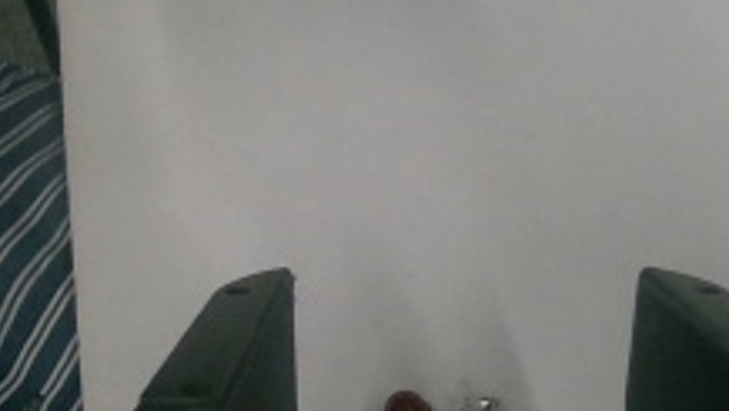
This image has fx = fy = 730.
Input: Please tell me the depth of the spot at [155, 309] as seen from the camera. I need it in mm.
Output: I'd say 145 millimeters.
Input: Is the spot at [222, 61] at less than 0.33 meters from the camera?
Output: Yes.
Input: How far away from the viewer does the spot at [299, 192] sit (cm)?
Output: Around 15.2 centimeters.
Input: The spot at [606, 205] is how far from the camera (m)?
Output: It's 0.145 meters away.
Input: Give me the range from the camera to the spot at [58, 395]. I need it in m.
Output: The depth is 0.199 meters.
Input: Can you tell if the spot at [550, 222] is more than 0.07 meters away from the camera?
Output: Yes.
